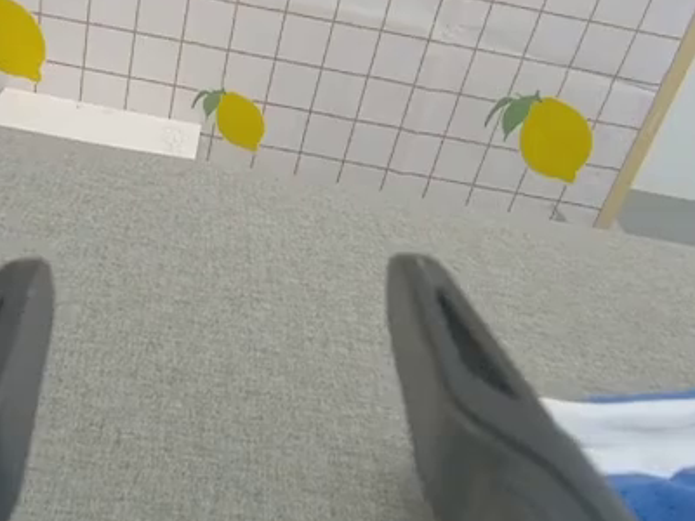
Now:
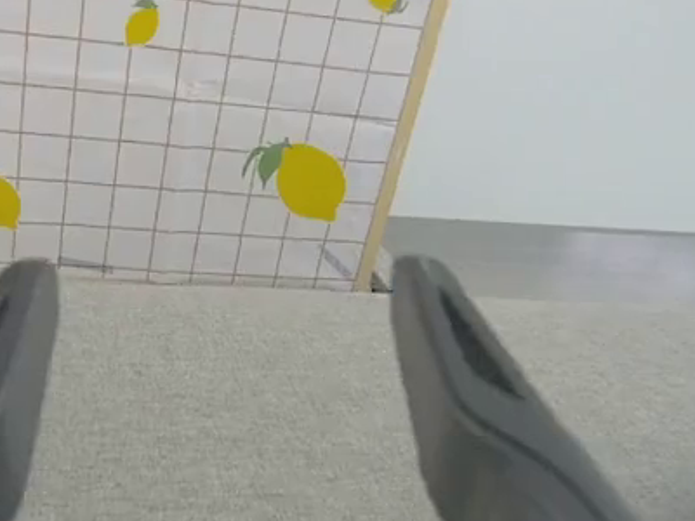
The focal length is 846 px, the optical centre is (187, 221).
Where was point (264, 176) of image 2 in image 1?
[507, 128]
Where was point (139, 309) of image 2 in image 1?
[442, 216]
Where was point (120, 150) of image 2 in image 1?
[367, 85]
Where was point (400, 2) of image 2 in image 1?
out of view
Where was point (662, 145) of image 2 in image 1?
out of view
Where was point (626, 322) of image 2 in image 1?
out of view
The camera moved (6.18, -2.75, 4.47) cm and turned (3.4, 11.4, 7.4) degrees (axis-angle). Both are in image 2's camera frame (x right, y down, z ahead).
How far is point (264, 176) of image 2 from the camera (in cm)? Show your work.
In image 1: (507, 128)
Lens distortion: small
Corrected for the turn = (507, 128) rotated by (-3.4, -11.4, -7.4) degrees = (315, 154)
Parallax in x = 315 - 264 = 51 px
Pixels from centre = 315 - 187 = 128 px
Depth = (focal length · move right - pixels from centre · move ahead) / parallax = (846 · 6.18 - 128 · 4.47) / 51 = (5228.28 - 572.16) / 51 = 4656.12 / 51 = 91.3 cm
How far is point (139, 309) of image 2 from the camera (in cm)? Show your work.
In image 1: (442, 216)
Lens distortion: small
Corrected for the turn = (442, 216) rotated by (-3.4, -11.4, -7.4) degrees = (268, 245)
Parallax in x = 268 - 139 = 129 px
Pixels from centre = 268 - 187 = 81 px
Depth = (focal length · move right - pixels from centre · move ahead) / parallax = (846 · 6.18 - 81 · 4.47) / 129 = (5228.28 - 362.07) / 129 = 4866.21 / 129 = 37.7 cm
